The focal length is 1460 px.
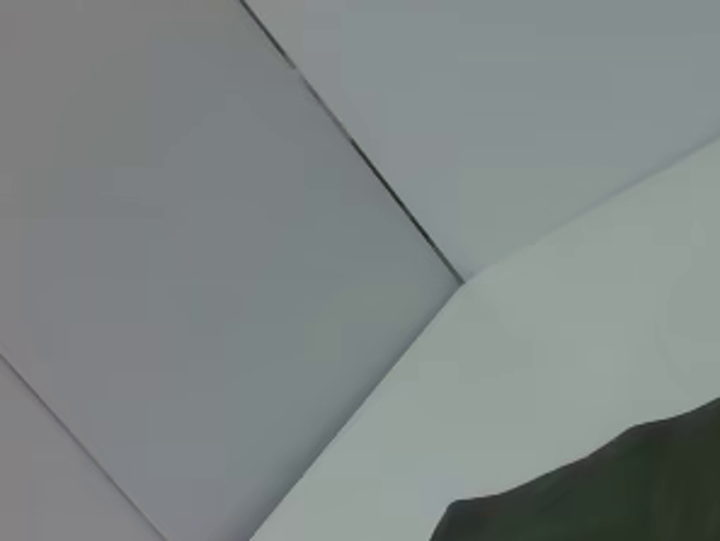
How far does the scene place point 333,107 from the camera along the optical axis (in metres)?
1.302

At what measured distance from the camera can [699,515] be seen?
59.4cm

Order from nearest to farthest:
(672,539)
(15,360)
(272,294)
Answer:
1. (672,539)
2. (15,360)
3. (272,294)

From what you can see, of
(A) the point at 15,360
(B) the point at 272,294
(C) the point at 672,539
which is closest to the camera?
(C) the point at 672,539

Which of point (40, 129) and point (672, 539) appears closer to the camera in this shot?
point (672, 539)

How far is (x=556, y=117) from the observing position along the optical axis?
46.91 inches

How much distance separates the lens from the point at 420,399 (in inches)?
43.25

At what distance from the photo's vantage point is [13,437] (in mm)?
1022

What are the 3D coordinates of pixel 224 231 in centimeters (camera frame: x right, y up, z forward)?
(-10.9, 3.1, 119.5)

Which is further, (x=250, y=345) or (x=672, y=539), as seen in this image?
(x=250, y=345)

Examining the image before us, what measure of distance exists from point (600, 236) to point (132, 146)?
372 millimetres

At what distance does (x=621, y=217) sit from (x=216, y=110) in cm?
34.7

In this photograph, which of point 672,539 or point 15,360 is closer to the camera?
point 672,539

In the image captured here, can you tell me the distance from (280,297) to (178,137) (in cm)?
15.2

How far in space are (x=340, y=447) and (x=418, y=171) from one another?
0.278 meters

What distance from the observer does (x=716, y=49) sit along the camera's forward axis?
3.561 ft

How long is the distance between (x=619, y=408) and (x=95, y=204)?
50.2 centimetres

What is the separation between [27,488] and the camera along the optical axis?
3.330ft

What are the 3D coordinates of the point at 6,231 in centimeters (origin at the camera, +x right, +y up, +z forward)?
(-25.1, 2.7, 107.4)

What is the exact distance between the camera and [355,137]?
1.308m

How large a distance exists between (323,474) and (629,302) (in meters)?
0.299

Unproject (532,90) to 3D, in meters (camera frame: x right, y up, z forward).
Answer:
(0.140, 0.146, 1.189)

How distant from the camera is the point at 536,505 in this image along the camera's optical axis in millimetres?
734
